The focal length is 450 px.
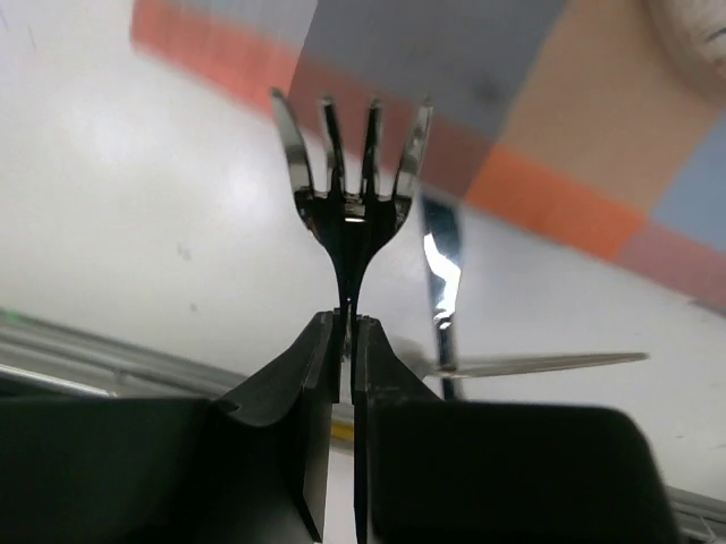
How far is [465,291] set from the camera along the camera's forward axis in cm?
28.6

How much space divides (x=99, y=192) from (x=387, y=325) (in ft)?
0.614

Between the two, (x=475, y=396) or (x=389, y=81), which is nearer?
(x=389, y=81)

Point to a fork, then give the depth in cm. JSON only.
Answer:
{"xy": [355, 236], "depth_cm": 13.5}

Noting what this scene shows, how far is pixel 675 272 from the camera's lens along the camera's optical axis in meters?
0.274

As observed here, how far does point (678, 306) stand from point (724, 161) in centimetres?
10.5

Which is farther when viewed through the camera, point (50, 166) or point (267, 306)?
point (267, 306)

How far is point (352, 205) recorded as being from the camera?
0.443ft

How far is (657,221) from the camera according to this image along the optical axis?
0.254m

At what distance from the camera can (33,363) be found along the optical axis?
301mm

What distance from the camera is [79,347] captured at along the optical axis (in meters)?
0.298

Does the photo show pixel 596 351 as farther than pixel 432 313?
Yes

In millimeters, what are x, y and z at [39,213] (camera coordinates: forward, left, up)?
(244, 180, 35)

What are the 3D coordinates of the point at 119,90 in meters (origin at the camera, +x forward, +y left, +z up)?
(0.213, 0.117, 0.090)

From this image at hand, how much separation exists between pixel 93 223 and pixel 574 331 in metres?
0.313

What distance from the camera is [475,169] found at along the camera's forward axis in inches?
9.09

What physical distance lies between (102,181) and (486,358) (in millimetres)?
266

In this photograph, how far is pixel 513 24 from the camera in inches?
7.88
